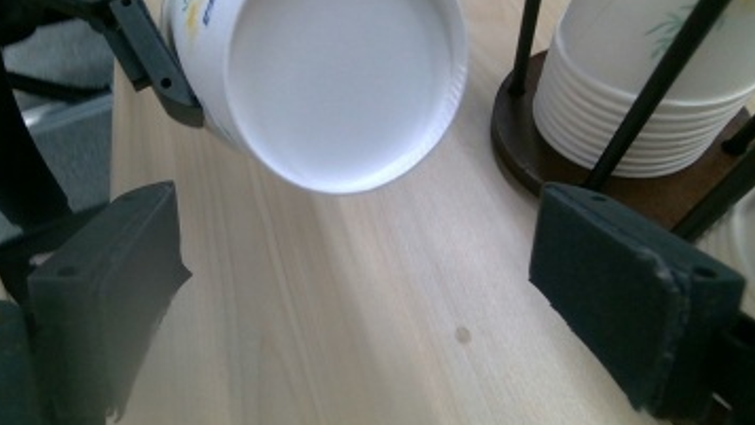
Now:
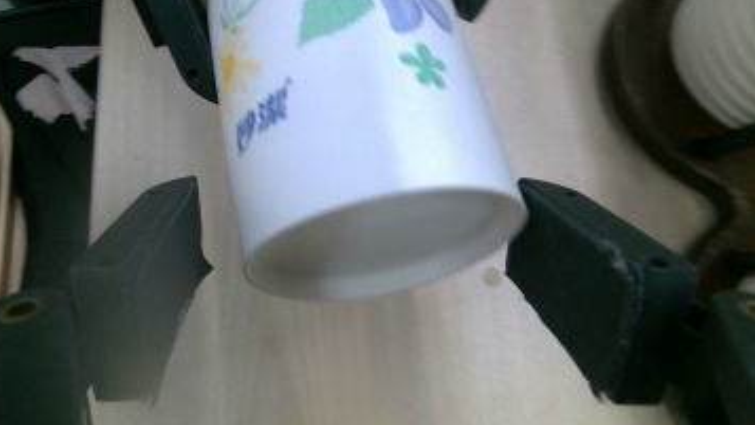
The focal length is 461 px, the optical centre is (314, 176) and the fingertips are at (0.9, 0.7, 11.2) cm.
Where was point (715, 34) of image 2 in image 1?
[555, 111]
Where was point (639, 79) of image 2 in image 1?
[522, 152]
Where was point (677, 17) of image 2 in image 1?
[534, 109]
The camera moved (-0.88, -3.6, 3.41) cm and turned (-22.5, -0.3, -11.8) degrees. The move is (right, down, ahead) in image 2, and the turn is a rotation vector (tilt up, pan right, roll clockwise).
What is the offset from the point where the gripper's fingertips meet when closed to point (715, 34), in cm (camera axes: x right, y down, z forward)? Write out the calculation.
Same point in image 1: (555, 111)
Lens distortion: small
With the camera's turn undone = (555, 111) rotated by (22.5, 0.3, 11.8) degrees = (617, -33)
Parallax in x = 617 - 715 = -98 px
Pixels from centre = 617 - 314 = 303 px
Depth = (focal length * move right - pixels from centre * move ahead) / parallax = (461 * (-0.88) - 303 * 3.41) / (-98) = (-405.68 - 1033.23) / (-98) = -1438.91 / (-98) = 14.7 cm
Right of the camera = (x - centre x) * depth / focal length = (715 - 314) * 14.7 / 461 = 12.8 cm
Down from the camera = (y - centre y) * depth / focal length = (34 - 176) * 14.7 / 461 = -4.5 cm
Offset = (right, down, depth) - fingertips = (12.8, -4.5, 14.7) - (0.9, 0.7, 11.2) = (11.9, -5.2, 3.5) cm
Is that point where the fingertips would close? no
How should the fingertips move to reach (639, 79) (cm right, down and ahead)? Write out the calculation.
Same point in image 1: (522, 152)
Lens distortion: small
With the camera's turn undone = (522, 152) rotated by (22.5, 0.3, 11.8) degrees = (563, 8)
Parallax in x = 563 - 639 = -76 px
Pixels from centre = 563 - 314 = 249 px
Depth = (focal length * move right - pixels from centre * move ahead) / parallax = (461 * (-0.88) - 249 * 3.41) / (-76) = (-405.68 - 849.09) / (-76) = -1254.77 / (-76) = 16.5 cm
Right of the camera ≈ 11.8 cm
Down from the camera ≈ -3.6 cm
Offset = (right, down, depth) - fingertips = (11.8, -3.6, 16.5) - (0.9, 0.7, 11.2) = (10.9, -4.3, 5.3) cm
Is that point where the fingertips would close? no
